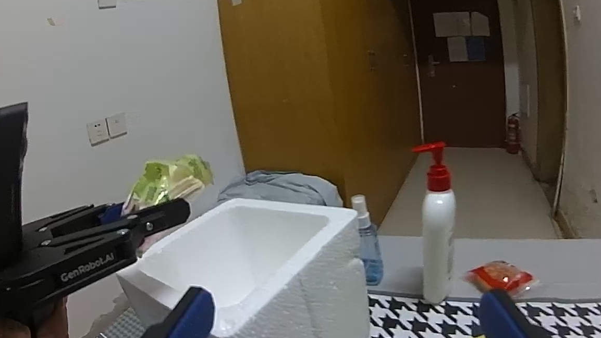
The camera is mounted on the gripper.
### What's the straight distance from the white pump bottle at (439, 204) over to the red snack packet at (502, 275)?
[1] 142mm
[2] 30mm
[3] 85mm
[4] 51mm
1

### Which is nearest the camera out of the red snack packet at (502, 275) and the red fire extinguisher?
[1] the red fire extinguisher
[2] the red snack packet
2

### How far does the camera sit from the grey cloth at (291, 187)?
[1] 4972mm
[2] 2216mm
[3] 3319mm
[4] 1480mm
4

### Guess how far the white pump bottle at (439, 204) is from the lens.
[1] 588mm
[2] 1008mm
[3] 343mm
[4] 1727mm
3

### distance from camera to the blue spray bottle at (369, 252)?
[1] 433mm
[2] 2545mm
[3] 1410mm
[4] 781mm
1

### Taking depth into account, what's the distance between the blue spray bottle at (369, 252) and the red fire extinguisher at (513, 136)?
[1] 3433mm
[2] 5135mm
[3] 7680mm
1

